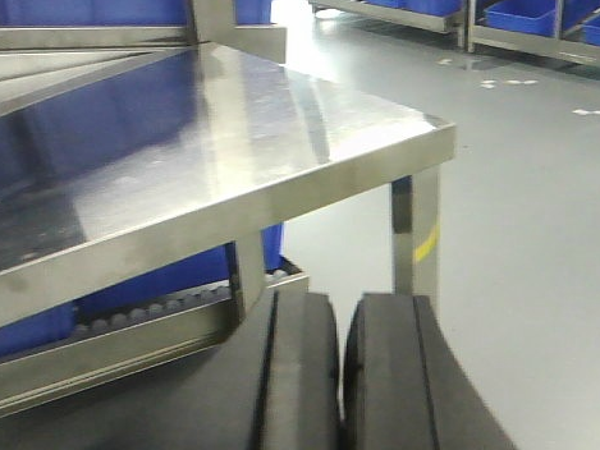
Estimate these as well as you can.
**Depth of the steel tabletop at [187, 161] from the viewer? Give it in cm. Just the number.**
54.0

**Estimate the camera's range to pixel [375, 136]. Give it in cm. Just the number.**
57.7

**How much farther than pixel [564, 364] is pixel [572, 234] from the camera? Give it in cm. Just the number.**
44.9

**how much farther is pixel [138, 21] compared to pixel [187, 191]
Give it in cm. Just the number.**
40.9

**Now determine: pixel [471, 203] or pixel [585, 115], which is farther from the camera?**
pixel [585, 115]

